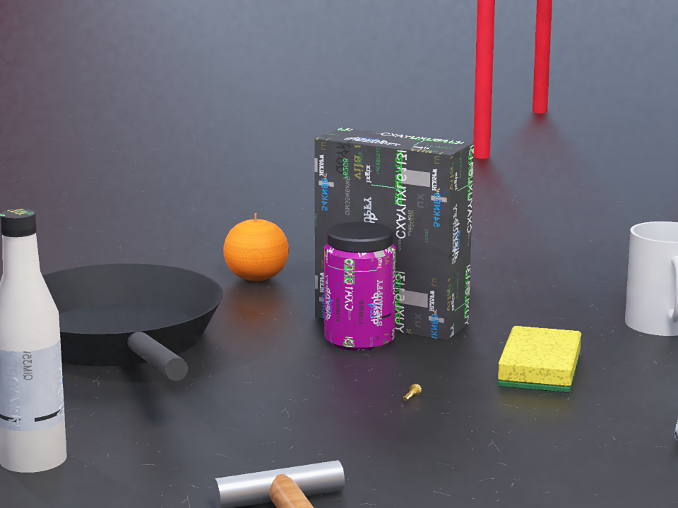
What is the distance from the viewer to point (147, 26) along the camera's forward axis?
3809 mm

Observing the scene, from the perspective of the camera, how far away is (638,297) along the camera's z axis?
170.1 centimetres

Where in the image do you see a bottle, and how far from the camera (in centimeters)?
(28, 355), 132.7 centimeters

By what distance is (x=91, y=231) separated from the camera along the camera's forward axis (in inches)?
82.10

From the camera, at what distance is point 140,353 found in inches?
59.92

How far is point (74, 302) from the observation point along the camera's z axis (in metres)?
1.767

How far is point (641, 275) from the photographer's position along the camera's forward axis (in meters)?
1.691

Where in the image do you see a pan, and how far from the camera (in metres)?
(131, 310), 1.761 metres

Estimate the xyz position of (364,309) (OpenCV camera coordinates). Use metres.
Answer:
(0.027, 0.059, 1.630)

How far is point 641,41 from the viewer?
3.605m

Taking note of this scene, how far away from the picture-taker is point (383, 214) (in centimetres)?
167.4

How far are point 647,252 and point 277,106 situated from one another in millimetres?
1316

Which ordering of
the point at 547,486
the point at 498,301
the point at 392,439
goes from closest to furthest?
the point at 547,486, the point at 392,439, the point at 498,301

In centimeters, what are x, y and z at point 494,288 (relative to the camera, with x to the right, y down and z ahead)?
(18.9, 4.2, 185.1)

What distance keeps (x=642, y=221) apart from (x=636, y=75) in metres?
1.115

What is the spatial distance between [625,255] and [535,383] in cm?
48.7

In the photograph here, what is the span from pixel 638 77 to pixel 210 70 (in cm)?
89.4

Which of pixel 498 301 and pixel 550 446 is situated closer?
pixel 550 446

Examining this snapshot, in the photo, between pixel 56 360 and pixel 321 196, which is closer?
pixel 56 360
